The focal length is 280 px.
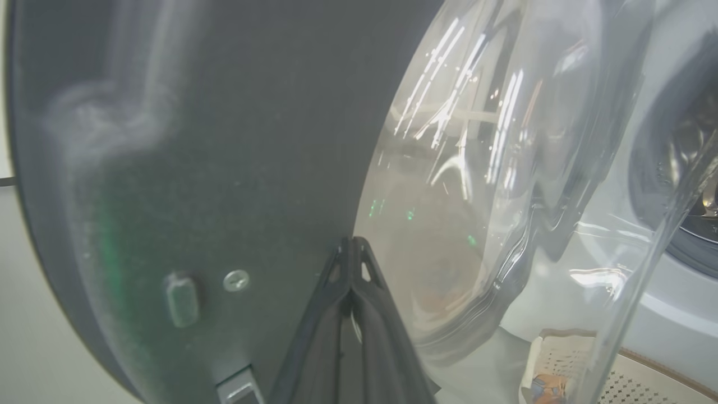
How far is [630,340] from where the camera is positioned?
0.398 m

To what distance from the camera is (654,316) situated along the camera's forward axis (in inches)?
14.69

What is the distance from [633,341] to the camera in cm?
39.6
